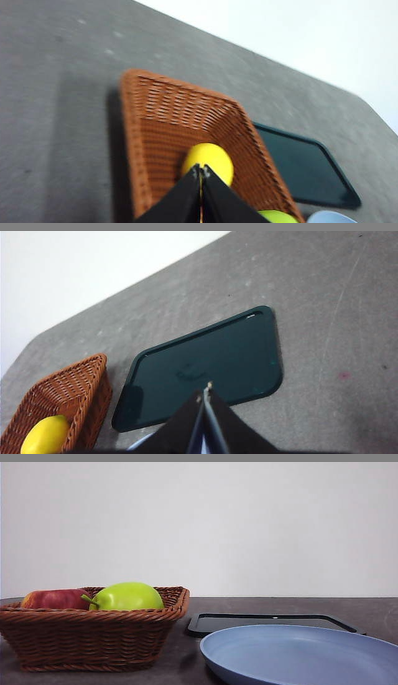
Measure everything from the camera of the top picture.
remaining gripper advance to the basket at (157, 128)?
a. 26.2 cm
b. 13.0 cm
a
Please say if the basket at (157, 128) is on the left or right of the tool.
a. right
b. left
b
